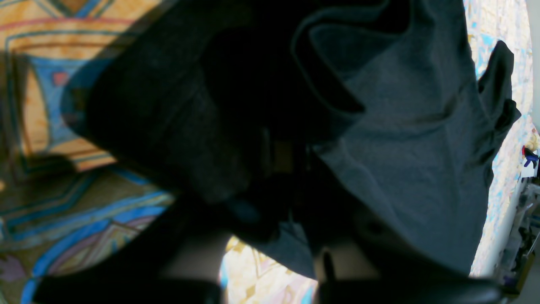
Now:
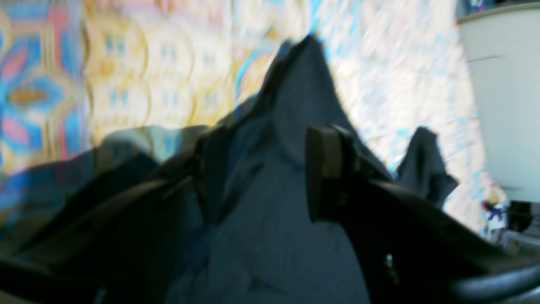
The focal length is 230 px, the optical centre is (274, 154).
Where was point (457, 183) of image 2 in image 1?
[519, 115]
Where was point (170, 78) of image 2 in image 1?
out of view
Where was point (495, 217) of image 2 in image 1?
[530, 164]
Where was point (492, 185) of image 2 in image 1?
[533, 131]
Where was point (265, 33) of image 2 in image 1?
out of view
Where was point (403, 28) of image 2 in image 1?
out of view
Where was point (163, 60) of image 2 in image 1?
out of view
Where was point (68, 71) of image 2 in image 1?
out of view
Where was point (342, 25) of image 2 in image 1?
out of view
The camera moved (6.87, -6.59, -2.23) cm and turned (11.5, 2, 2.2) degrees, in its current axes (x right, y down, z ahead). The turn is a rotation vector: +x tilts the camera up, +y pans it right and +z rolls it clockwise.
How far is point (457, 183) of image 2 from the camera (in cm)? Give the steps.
Same point in image 1: (519, 115)
Lens distortion: too large to triangulate
Depth ≈ 48.6 cm
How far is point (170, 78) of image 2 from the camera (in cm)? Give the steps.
Same point in image 1: out of view, so can't triangulate
Depth ≈ 14.8 cm
